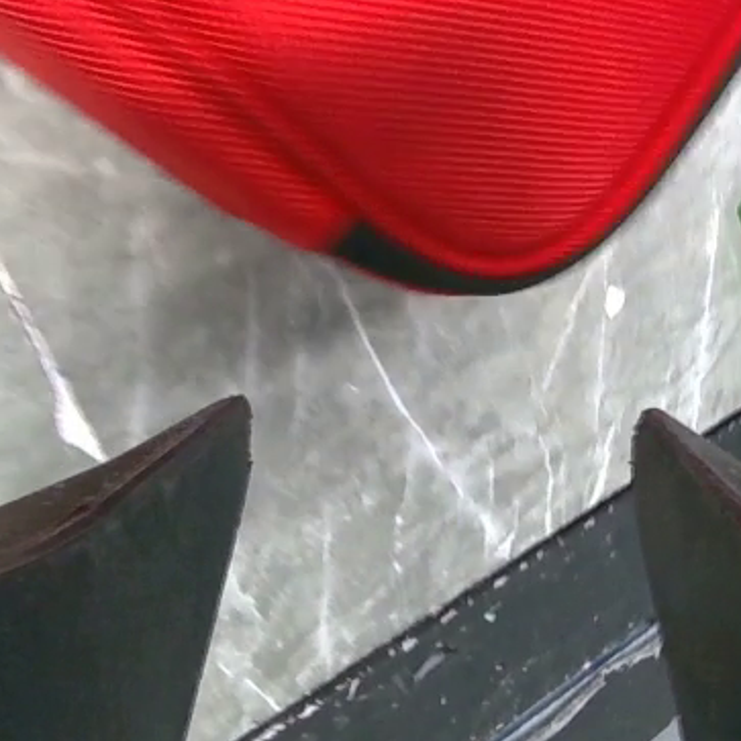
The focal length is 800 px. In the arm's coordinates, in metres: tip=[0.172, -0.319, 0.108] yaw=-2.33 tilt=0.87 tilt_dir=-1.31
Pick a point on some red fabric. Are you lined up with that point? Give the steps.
Red fabric: pixel (448, 39)
Going straight down, the gripper lands at: (278, 337)
Offset right in the image ≈ 0.000 m
Offset up in the image ≈ 0.068 m
Image right, in the arm's axes = (cos(yaw), sin(yaw)) = (cos(-2.33), sin(-2.33)) = (-0.688, -0.725)
Image up, in the arm's axes = (-sin(yaw), cos(yaw)) = (0.725, -0.688)
Move = offset right · image right + offset up · image up = 0.000 · (-0.688, -0.725) + 0.068 · (0.725, -0.688) = (0.049, -0.047) m
Goal = tip + move = (0.172, -0.319) + (0.049, -0.047) = (0.221, -0.366) m
Distance to move = √(0.049² + (-0.047)²) = 0.068 m
Lined up (within 0.02 m)? 0.068 ≥ 0.02, so no
